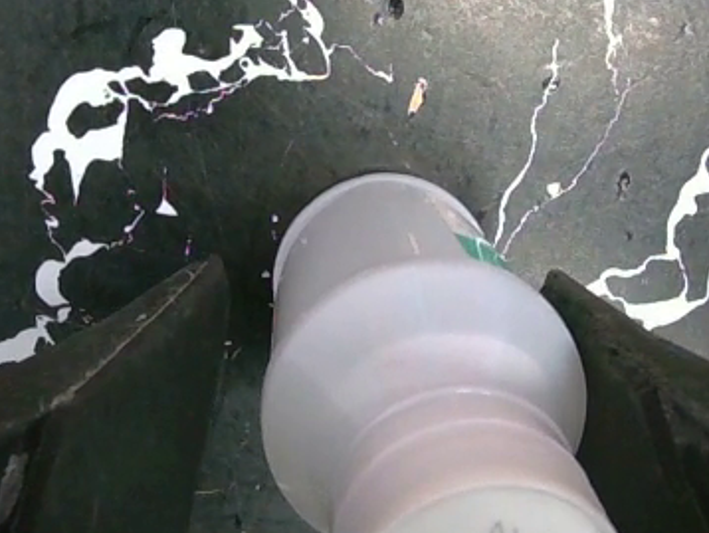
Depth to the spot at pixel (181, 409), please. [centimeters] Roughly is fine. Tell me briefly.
The spot at pixel (181, 409) sits 13 centimeters from the camera.
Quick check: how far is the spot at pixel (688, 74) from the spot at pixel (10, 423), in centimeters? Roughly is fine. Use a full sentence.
The direct distance between the spot at pixel (688, 74) and the spot at pixel (10, 423) works out to 15 centimeters.
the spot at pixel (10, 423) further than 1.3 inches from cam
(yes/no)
Yes
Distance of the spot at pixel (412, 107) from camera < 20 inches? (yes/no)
Yes
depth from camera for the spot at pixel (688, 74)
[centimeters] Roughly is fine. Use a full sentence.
The camera sees the spot at pixel (688, 74) at a depth of 16 centimeters.
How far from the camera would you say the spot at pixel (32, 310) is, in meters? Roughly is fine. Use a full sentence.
The range from the camera to the spot at pixel (32, 310) is 0.17 meters.
